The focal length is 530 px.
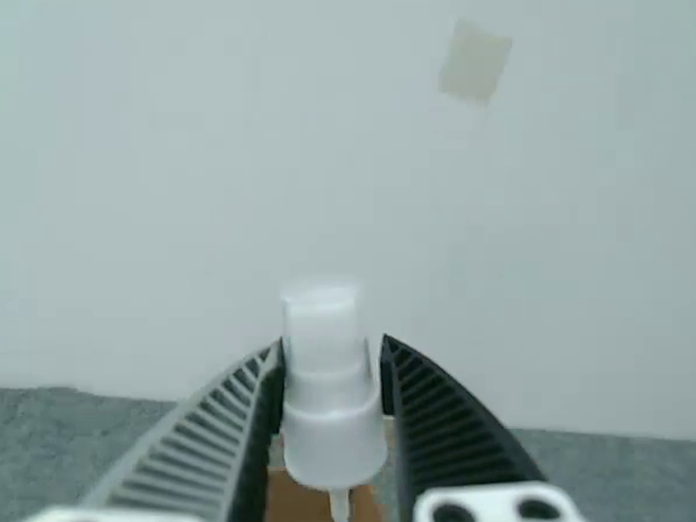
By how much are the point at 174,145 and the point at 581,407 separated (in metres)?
0.56

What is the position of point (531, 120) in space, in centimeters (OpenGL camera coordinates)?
(17.5, 13.4, -50.4)

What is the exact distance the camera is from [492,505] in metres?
0.07

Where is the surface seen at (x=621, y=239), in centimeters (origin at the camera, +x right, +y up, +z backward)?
(30.1, 2.4, -57.8)

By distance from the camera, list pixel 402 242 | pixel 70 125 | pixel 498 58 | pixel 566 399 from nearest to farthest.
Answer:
1. pixel 70 125
2. pixel 498 58
3. pixel 402 242
4. pixel 566 399

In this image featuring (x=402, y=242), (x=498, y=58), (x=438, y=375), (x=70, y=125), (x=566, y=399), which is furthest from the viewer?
(x=566, y=399)

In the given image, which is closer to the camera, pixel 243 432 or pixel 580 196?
pixel 243 432

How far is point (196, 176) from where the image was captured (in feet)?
1.52

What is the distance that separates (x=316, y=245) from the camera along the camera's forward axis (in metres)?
0.51

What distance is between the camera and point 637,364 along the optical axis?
2.141 ft

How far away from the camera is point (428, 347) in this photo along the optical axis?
577 mm

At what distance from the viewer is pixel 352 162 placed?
0.48m

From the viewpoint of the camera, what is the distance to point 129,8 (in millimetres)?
406

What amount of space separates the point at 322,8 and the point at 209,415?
0.41 meters

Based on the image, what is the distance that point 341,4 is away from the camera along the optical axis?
0.43 meters

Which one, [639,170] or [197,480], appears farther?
[639,170]

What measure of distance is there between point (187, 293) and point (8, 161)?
0.587ft

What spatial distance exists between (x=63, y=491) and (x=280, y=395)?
1.127 ft

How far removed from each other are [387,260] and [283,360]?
0.41 m

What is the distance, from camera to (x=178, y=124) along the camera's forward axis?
1.456 feet

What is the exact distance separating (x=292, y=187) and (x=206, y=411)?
0.39 m

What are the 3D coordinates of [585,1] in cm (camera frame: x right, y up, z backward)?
(21.1, 23.0, -46.8)

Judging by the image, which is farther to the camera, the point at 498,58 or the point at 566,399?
the point at 566,399
